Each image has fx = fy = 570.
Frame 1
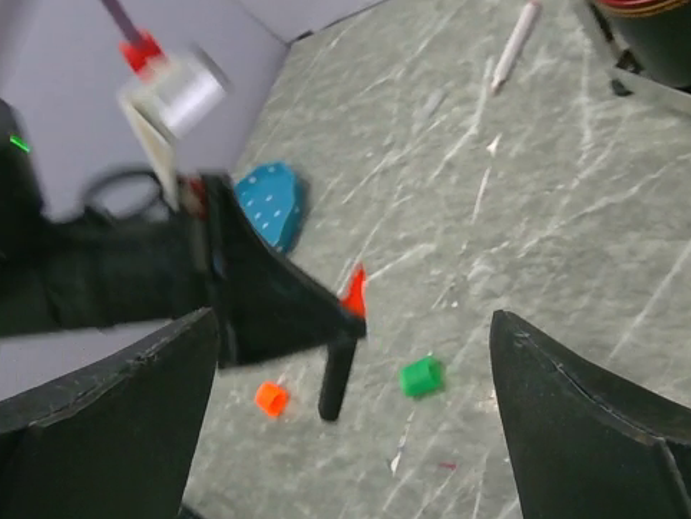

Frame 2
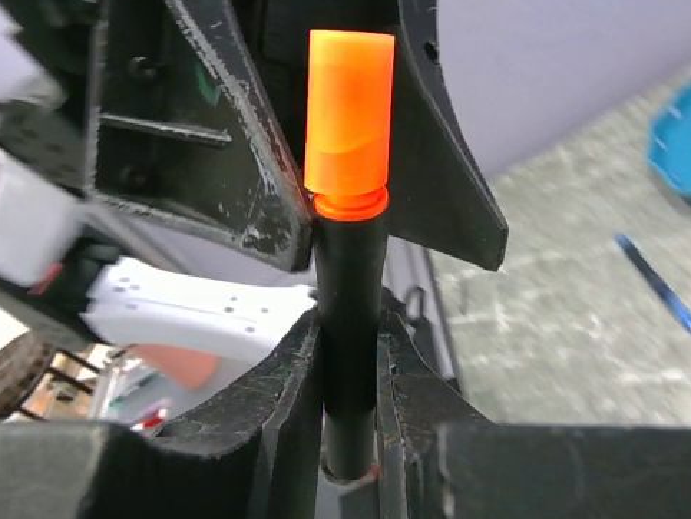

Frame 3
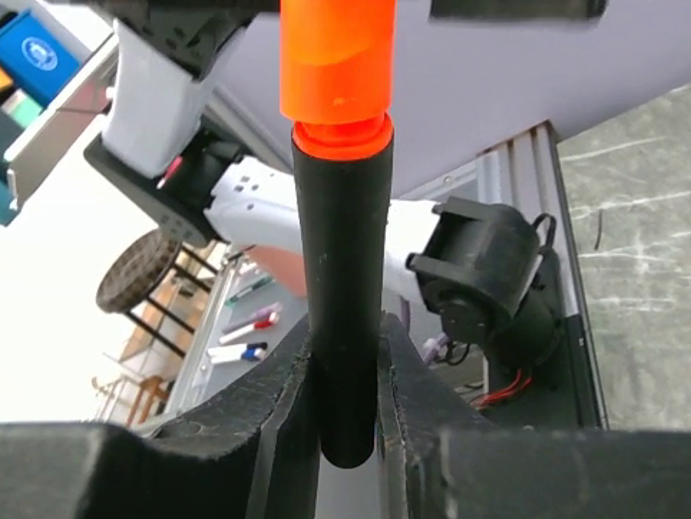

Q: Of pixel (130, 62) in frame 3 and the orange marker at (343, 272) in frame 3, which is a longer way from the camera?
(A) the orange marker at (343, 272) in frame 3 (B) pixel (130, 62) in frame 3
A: B
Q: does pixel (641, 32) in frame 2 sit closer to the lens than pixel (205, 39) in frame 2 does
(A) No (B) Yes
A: A
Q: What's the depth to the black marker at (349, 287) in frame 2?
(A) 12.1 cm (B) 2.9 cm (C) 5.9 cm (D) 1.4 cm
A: A
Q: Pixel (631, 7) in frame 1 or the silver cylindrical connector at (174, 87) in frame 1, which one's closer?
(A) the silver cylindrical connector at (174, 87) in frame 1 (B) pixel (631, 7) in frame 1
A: A
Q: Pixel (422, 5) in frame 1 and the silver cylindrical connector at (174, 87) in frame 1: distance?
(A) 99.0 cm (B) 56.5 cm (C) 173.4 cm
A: B
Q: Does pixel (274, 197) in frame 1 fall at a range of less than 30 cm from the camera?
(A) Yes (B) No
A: B
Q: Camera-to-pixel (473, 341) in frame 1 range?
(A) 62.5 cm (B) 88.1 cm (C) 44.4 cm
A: C
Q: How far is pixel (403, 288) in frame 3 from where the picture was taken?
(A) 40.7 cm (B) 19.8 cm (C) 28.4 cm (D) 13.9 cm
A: A
